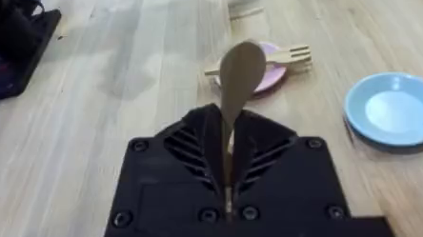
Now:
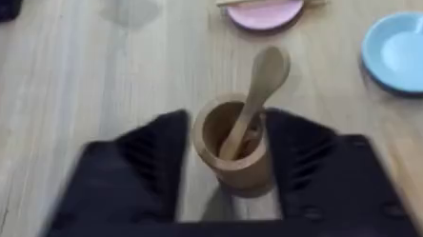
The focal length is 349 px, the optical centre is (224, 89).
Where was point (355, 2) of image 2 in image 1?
[337, 67]
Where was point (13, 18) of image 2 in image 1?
[18, 94]
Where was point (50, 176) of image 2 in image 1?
out of view
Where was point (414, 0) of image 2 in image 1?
[393, 63]
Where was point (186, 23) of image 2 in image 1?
[176, 92]
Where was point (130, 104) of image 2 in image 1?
[115, 169]
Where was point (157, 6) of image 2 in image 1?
[151, 78]
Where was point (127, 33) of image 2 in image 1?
[120, 103]
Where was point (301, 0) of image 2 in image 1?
[284, 67]
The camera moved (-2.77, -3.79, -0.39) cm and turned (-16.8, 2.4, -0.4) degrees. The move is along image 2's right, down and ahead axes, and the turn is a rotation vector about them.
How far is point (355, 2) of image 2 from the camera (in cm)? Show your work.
Match in image 1: (337, 67)
Lens distortion: small
Without the rotation = (337, 67) rotated by (16.8, -2.4, 0.4) degrees = (328, -39)
Shift in y = -39 - 2 = -41 px
Pixels from centre = -39 - 89 = -128 px
Depth = (focal length * move down - pixels from centre * move ahead) / shift = (349 * (-3.79) - (-128) * (-0.39)) / (-41) = (-1322.71 - 49.92) / (-41) = -1372.63 / (-41) = 33.5 cm
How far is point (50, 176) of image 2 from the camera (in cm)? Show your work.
Match in image 1: out of view, so can't triangulate
Estimated depth ≈ 32.4 cm
